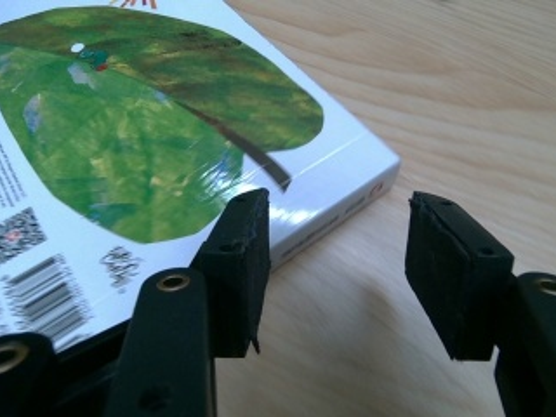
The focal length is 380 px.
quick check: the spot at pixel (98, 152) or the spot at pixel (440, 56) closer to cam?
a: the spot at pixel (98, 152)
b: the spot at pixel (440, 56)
a
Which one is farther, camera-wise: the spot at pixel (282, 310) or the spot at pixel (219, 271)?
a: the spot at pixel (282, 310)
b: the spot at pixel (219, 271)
a
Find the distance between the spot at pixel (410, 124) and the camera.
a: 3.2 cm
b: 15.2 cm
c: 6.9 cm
b
